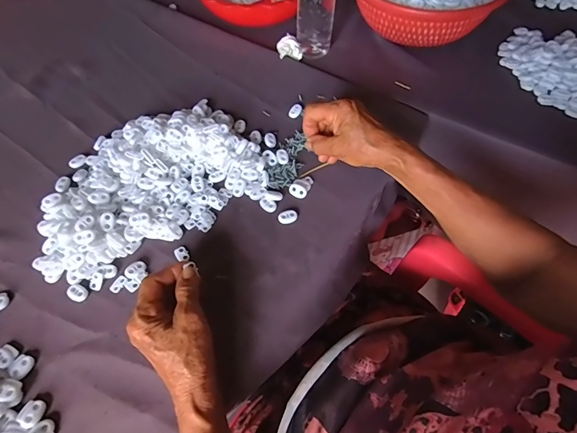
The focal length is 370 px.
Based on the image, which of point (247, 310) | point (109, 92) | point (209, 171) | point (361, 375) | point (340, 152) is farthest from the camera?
point (109, 92)

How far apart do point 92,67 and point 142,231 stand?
35.1 centimetres

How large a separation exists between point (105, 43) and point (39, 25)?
0.529ft

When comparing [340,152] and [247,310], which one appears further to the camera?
[340,152]

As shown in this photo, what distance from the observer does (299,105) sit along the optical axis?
0.537 meters

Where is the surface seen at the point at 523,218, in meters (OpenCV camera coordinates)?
(0.233, 0.002, 0.370)

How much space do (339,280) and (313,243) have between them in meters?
0.068

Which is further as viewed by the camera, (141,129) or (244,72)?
(244,72)

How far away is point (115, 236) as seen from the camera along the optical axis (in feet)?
1.356

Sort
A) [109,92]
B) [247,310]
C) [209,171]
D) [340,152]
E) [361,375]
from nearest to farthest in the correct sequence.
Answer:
[361,375] < [247,310] < [340,152] < [209,171] < [109,92]

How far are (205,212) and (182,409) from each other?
0.219 metres

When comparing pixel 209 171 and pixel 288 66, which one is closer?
pixel 209 171

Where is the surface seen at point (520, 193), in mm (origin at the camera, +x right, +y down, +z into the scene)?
(346, -34, 555)

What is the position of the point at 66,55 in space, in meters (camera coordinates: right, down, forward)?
(-0.372, -0.271, 0.623)

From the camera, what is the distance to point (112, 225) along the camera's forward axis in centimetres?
42.5

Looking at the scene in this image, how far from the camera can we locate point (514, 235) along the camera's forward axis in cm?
36.4

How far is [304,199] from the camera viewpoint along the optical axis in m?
0.455

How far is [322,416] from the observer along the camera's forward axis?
0.313 meters

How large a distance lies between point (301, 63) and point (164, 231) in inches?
14.47

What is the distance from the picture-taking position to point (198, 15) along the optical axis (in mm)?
709

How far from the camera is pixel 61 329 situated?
0.372 metres

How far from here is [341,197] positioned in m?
0.461

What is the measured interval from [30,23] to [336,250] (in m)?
0.710
